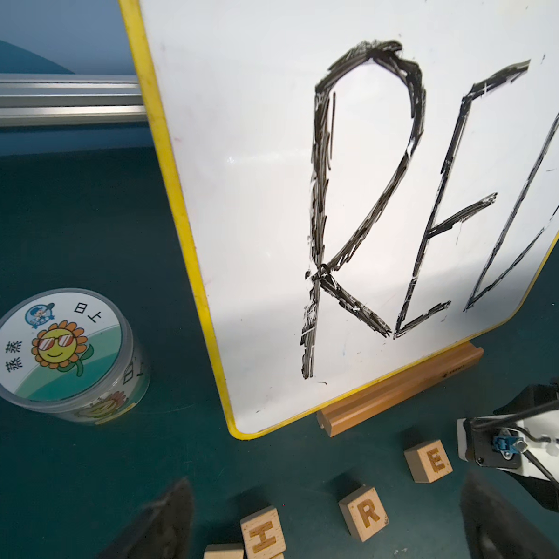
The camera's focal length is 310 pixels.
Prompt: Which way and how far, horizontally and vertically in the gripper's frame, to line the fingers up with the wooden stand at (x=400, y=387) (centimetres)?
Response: 7.3 to the right / 11.3 down

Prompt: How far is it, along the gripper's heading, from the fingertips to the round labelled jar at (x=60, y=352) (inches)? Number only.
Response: 4.5

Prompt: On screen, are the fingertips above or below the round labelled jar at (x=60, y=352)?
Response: below

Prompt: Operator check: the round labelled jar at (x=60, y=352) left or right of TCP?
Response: left

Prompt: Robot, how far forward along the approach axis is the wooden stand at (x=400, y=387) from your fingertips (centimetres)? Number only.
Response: 16.9

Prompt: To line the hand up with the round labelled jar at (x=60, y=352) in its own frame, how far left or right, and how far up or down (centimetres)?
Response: 17.9 to the left / 3.6 down

